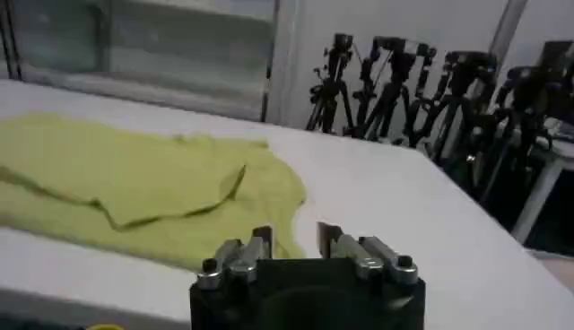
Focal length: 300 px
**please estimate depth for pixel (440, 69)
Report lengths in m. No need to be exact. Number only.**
1.54

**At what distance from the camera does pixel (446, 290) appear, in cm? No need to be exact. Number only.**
30

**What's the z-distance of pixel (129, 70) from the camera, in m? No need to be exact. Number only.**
1.53

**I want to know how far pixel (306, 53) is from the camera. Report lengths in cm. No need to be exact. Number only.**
157

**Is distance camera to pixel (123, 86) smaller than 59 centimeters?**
no

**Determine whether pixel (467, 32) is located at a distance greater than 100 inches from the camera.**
no

